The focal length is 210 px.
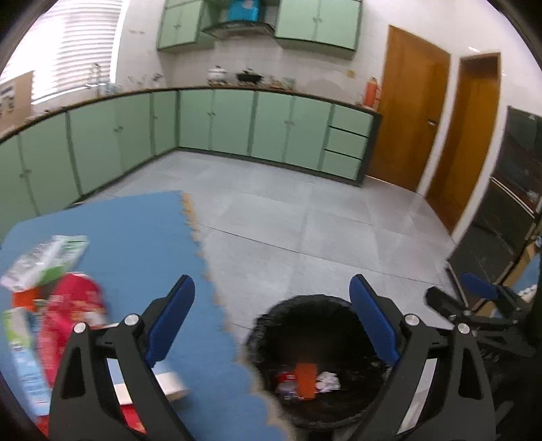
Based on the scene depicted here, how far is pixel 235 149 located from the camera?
2.073 metres

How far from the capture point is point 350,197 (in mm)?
1741

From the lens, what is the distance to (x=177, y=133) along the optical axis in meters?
2.110

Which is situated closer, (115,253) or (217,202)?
(115,253)

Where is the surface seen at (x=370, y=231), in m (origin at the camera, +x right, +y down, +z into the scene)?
(0.673, 0.062, 1.334)

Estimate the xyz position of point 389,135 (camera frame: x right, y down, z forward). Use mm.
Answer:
(1372, -1019, 2025)

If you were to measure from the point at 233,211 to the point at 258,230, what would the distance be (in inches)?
9.24

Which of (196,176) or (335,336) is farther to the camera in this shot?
(196,176)

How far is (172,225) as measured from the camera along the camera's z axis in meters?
0.309

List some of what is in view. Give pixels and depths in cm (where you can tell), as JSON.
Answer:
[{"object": "blue table", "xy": [136, 231], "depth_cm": 28.7}, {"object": "cartons", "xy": [44, 261]}]

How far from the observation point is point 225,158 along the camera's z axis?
6.963ft

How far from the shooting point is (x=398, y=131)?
77.24 inches

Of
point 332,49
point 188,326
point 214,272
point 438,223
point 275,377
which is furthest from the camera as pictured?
point 438,223

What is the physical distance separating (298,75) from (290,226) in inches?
72.55

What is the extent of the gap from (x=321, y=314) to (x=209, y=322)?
0.382 meters

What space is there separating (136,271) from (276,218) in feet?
3.626

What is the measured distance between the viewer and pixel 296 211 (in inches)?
55.57

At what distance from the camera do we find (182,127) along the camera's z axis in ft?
6.760
